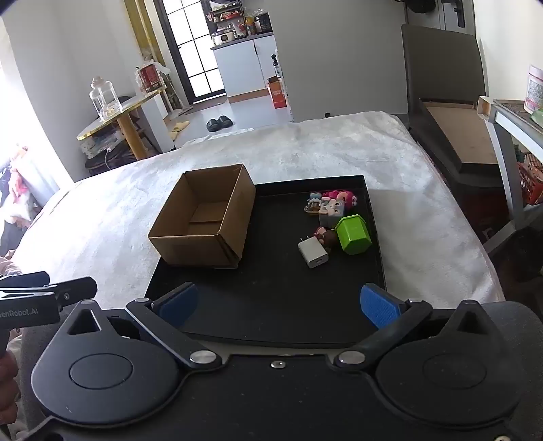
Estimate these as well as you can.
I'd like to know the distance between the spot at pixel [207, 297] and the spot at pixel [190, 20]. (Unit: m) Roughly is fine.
3.42 m
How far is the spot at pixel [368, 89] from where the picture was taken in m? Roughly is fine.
1.52 m
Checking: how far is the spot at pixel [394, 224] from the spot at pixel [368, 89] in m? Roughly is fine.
1.49 m
